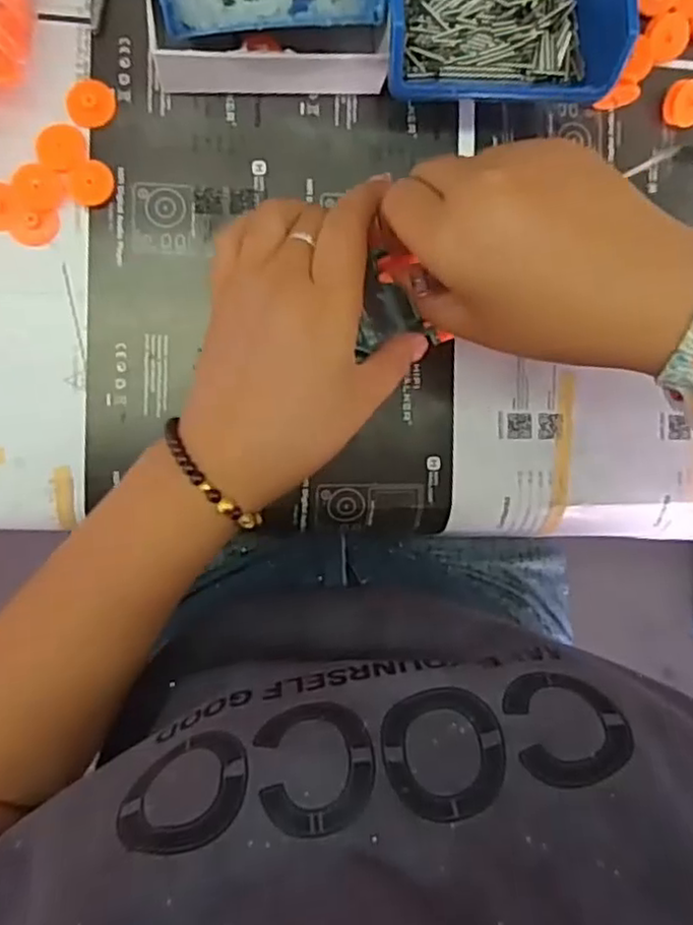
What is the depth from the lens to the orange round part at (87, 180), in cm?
32.3
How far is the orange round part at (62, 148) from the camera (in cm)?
31.9
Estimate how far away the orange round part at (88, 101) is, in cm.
32.3
